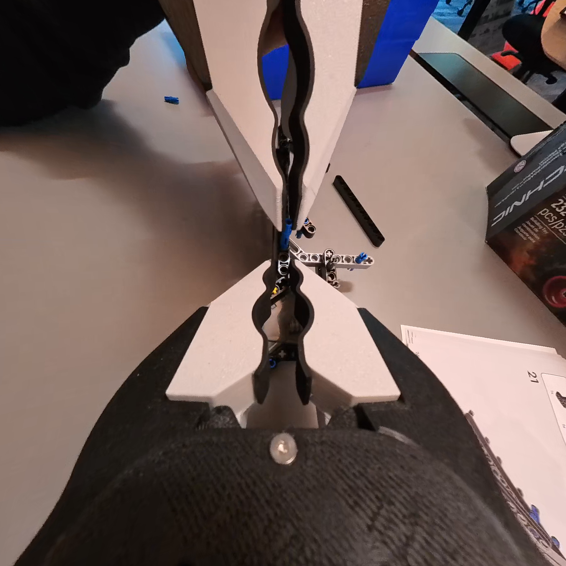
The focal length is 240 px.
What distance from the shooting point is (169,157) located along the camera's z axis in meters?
0.24

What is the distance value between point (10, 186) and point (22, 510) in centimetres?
23.3

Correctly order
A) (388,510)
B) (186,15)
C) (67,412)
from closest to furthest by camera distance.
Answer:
(388,510)
(186,15)
(67,412)

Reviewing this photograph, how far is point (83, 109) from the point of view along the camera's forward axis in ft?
0.84

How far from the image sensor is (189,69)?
30.6 cm

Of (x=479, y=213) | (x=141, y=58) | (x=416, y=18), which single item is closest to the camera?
(x=479, y=213)

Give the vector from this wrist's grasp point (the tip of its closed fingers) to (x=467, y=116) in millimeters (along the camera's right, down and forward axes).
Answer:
(268, -228, 193)

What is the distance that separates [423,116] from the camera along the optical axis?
331 millimetres

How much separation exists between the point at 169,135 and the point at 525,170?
35.7 cm

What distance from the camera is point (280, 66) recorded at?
27.4 centimetres

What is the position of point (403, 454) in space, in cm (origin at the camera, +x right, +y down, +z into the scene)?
(2.5, 3.5, 4.9)

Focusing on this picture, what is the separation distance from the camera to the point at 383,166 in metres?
0.27

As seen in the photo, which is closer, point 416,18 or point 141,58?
point 416,18

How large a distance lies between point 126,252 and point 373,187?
241 millimetres

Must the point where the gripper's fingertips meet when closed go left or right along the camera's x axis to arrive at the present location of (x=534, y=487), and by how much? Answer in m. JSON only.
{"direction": "right", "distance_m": 0.146}

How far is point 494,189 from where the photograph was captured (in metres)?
0.26

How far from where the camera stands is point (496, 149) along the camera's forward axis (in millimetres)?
314

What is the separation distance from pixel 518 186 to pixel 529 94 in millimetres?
353

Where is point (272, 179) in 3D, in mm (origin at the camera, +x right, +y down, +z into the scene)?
(-5, -46, 106)

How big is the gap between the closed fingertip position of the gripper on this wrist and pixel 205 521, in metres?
0.13

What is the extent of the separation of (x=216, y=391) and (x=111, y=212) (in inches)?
8.10

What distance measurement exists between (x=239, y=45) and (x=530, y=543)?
14.8cm

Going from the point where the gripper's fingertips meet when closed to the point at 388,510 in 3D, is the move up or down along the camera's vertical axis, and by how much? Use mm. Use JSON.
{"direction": "down", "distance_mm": 54}

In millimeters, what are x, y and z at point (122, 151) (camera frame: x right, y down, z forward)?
(-157, -129, 233)

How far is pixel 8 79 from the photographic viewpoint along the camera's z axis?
189mm

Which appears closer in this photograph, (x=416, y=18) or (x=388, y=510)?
(x=388, y=510)

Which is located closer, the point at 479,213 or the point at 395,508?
the point at 395,508
